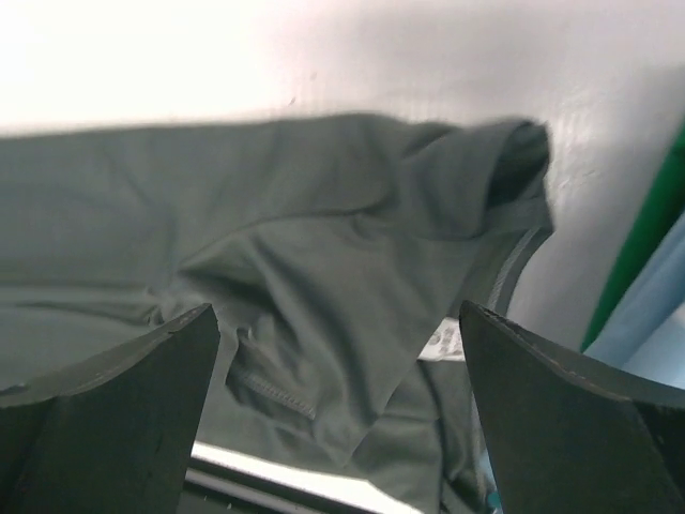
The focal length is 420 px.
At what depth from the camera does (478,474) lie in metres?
0.242

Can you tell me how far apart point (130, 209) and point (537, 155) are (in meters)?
0.234

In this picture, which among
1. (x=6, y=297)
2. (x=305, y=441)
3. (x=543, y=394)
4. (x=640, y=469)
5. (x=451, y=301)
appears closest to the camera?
(x=640, y=469)

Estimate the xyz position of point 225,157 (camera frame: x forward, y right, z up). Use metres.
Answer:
(0.233, -0.066, 0.059)

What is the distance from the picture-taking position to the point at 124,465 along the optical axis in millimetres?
85

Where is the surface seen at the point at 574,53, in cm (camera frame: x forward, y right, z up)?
(17.2, 9.6, 8.7)

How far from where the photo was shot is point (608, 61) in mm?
170

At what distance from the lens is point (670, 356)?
0.117m

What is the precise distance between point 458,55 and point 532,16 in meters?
0.032

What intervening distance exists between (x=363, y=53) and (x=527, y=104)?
0.079 metres

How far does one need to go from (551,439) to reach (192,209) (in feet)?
0.726

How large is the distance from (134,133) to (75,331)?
0.164m

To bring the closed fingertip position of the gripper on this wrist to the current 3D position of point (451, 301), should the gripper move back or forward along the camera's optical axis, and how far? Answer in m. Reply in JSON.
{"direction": "forward", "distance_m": 0.070}

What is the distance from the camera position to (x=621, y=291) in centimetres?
18.5

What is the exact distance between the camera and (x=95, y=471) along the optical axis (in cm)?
7.5

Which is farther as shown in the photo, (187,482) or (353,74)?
(187,482)

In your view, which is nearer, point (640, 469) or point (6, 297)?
point (640, 469)

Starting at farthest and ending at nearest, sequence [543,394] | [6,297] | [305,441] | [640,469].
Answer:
[6,297], [305,441], [543,394], [640,469]

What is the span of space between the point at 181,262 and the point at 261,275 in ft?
0.181

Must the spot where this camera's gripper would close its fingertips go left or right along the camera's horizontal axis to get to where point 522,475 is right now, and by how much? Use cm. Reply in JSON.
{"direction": "right", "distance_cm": 4.4}

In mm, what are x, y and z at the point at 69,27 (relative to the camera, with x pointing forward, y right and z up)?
(241, -160, 137)

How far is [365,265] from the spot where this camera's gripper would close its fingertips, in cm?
8.0

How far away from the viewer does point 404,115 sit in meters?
0.200

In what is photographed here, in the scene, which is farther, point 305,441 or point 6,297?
point 6,297

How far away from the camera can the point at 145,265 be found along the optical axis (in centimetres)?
27.1

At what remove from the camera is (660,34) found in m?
0.163

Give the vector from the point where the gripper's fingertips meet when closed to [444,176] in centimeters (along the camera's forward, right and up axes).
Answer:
(4.7, 4.9, 5.8)
